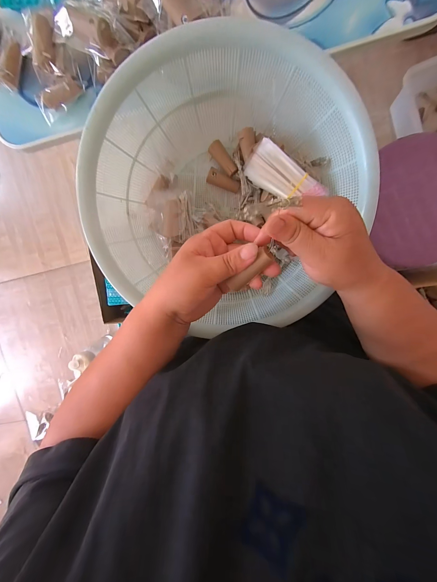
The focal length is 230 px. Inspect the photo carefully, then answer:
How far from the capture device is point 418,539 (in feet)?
0.395

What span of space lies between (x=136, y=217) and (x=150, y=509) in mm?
325

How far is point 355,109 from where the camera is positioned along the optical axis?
243 millimetres

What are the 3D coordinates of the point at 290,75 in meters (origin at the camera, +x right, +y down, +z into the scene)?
(0.079, -0.236, 0.255)

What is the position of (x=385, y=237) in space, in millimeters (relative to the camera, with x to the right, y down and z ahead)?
(379, -122, 528)

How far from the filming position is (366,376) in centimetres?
19.1

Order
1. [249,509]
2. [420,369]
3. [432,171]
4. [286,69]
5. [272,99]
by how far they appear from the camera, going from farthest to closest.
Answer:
[432,171] > [272,99] > [286,69] > [420,369] > [249,509]

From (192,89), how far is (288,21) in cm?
13.4

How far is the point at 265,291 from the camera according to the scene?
34.9cm

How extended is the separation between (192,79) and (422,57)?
2.910 ft

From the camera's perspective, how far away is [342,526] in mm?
132

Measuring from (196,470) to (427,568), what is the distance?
0.125m

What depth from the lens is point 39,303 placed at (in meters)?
0.947

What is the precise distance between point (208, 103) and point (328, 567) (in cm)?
43.8

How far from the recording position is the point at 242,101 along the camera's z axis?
30.0 centimetres

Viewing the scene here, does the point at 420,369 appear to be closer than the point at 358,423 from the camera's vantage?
No

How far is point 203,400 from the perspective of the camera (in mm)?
192

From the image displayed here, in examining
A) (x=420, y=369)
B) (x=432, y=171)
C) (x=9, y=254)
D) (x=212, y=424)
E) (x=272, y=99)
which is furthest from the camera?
(x=9, y=254)

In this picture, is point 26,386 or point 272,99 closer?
point 272,99

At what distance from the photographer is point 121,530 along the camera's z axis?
14.4 centimetres

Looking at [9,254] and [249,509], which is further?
[9,254]

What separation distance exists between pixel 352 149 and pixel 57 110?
1.196ft

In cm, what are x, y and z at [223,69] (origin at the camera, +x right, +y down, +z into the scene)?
(0.6, -25.1, 26.4)
